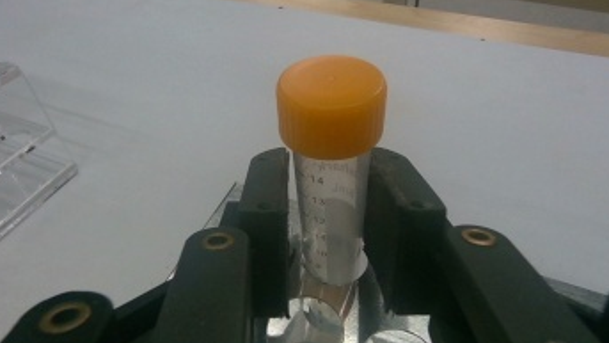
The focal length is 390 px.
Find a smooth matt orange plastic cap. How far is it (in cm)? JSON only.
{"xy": [331, 86], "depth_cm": 6.3}
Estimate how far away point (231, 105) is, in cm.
28.5
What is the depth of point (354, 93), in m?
0.061
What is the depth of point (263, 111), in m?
0.281
